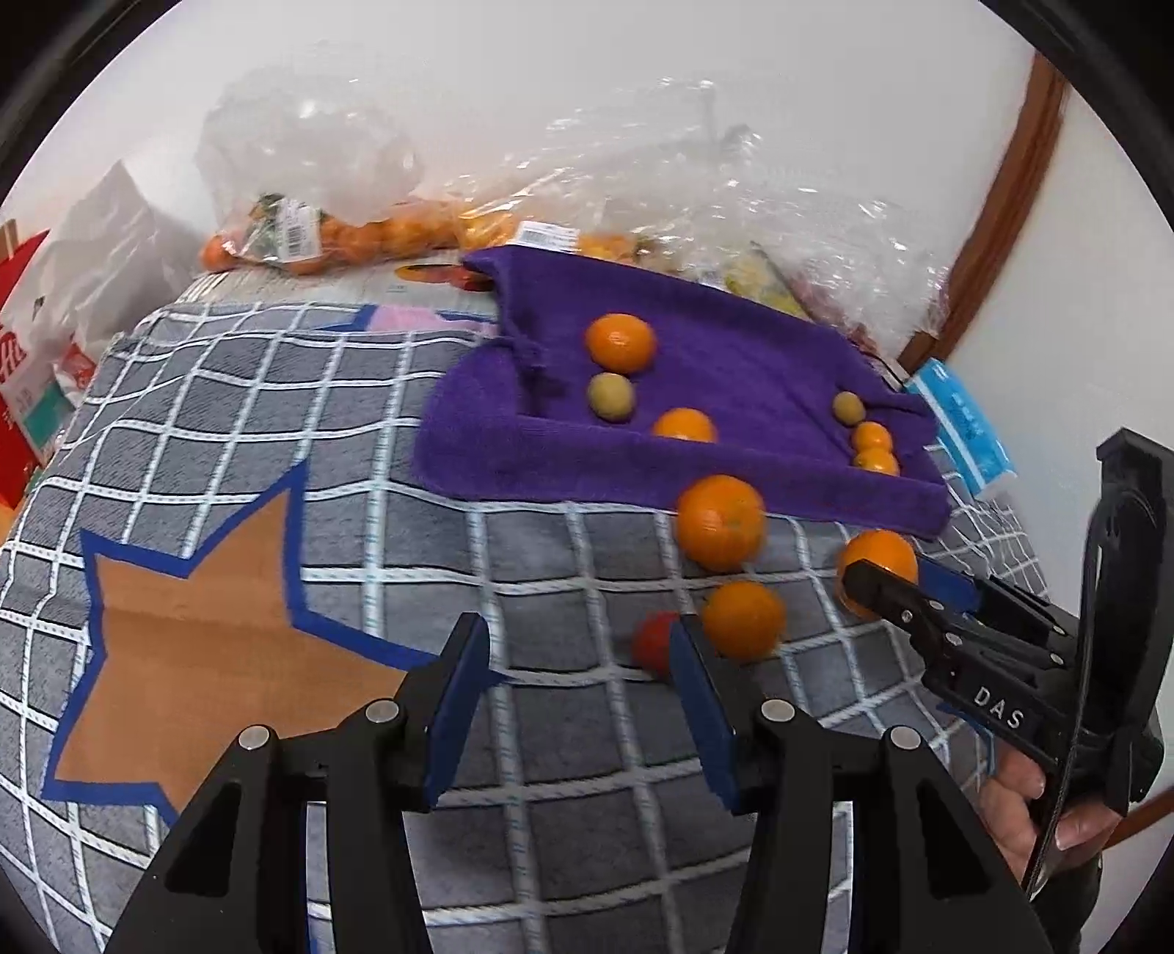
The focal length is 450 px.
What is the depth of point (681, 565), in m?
0.195
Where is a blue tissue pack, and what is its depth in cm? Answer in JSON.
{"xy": [963, 428], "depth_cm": 34.1}
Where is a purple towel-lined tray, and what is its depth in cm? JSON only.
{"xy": [511, 428], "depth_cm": 17.0}
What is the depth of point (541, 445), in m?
0.176
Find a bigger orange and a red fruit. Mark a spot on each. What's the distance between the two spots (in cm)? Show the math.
Bigger orange: pixel (719, 511), depth ~ 18.2 cm
Red fruit: pixel (650, 643), depth ~ 15.3 cm
Gap in the image plane ~ 5.7 cm
Depth gap = 18.2 - 15.3 = 2.9 cm
Total distance = sqrt(gap in the image plane**2 + depth gap**2) = sqrt(5.7**2 + 2.9**2) = 6.4 cm
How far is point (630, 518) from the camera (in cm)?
20.1
